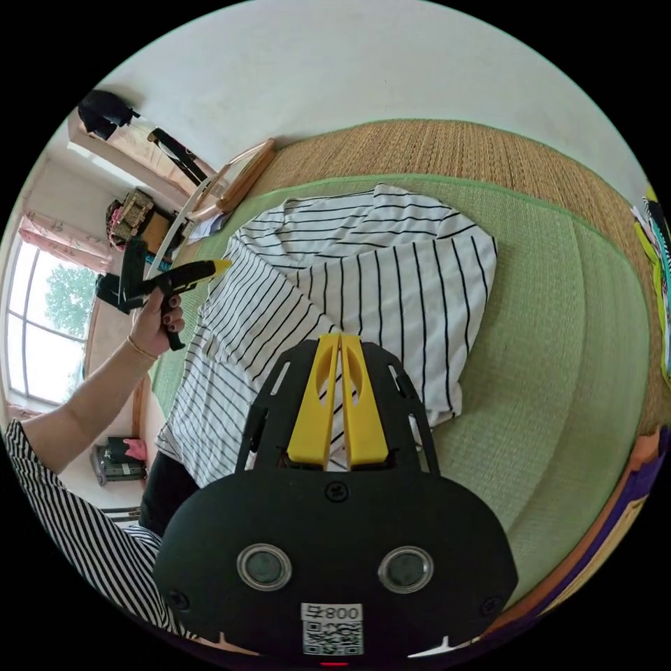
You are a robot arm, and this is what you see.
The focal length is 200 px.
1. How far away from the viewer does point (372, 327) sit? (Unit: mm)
258 mm
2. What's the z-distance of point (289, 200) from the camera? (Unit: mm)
409 mm
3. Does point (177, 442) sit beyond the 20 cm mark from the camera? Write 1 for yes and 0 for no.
1
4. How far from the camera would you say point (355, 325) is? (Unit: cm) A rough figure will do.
27 cm
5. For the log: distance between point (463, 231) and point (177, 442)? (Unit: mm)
794 mm
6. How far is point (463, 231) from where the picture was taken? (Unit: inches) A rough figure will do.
9 in
